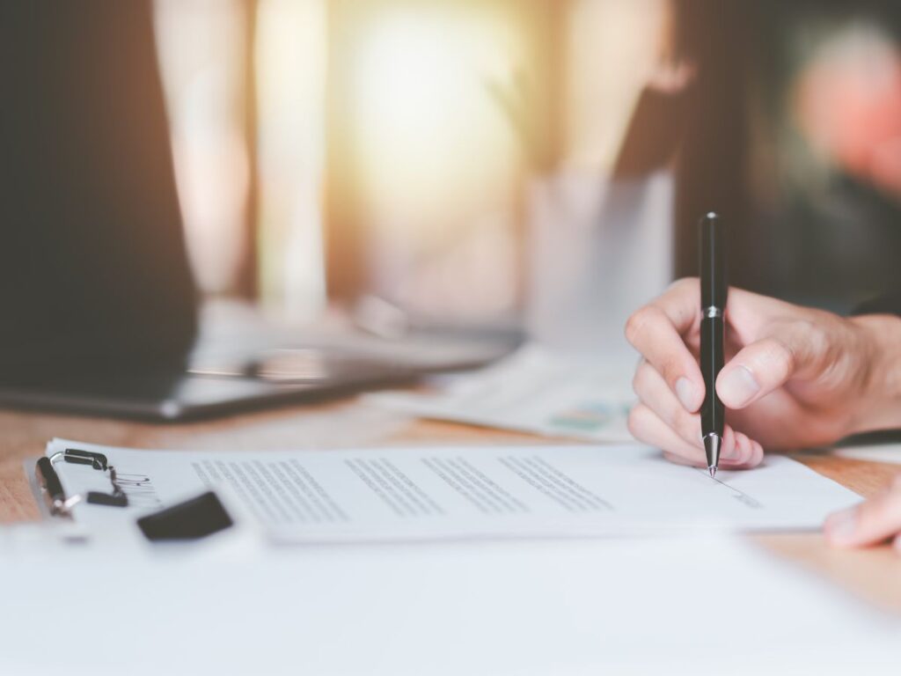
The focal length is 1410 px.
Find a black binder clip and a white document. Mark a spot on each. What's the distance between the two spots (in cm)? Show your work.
Black binder clip: at (187, 519), depth: about 48.1 cm
White document: at (463, 490), depth: about 52.9 cm
Offset across the image: about 9.5 cm
Depth offset = 52.9 - 48.1 = 4.8 cm
Distance = sqrt(offset across the image^2 + depth offset^2) = sqrt(9.5^2 + 4.8^2) = 10.6 cm
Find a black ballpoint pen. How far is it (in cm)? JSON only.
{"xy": [713, 334], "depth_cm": 59.0}
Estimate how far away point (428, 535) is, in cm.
46.9
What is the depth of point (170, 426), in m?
0.679
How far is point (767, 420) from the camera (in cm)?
62.6
